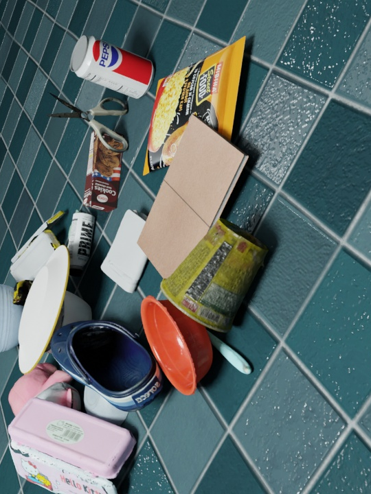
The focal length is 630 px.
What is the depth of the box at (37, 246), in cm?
133.2
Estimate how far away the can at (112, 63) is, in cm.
107.9
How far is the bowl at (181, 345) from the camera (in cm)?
77.8
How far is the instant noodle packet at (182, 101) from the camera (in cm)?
92.4
